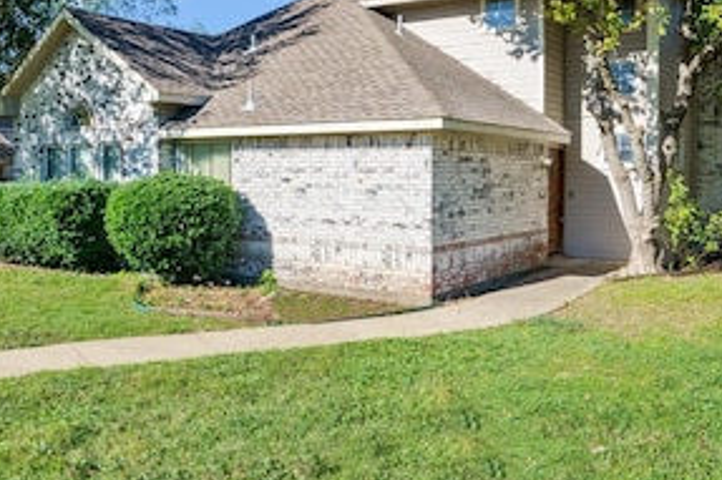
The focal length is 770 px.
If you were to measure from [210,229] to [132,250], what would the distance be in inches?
54.7

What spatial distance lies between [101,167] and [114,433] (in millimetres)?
11687

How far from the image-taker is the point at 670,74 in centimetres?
1567

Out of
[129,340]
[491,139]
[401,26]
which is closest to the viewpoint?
[129,340]

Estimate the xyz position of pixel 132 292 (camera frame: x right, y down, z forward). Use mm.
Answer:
(-3713, 831, 12384)

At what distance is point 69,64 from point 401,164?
886 centimetres

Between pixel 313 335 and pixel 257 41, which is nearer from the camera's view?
pixel 313 335

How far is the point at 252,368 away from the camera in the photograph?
25.5ft

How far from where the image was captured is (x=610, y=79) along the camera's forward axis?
14061 millimetres

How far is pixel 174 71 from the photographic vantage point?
52.6 feet

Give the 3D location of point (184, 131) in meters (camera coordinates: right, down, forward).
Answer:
(-3.43, -2.12, 14.67)

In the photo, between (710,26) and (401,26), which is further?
(401,26)

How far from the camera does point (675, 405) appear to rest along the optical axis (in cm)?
673

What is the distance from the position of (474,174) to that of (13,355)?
7.89 m

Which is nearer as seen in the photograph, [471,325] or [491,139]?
[471,325]

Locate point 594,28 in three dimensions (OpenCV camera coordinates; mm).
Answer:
(4349, -3963, 14170)

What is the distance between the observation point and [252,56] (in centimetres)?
1695

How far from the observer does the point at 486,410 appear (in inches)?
255

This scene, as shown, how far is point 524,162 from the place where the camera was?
14937 mm

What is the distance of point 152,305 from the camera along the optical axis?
1140 cm

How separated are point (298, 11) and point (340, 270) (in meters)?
8.06

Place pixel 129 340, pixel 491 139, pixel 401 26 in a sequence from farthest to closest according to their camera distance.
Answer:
pixel 401 26 → pixel 491 139 → pixel 129 340

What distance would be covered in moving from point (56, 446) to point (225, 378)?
6.62 feet
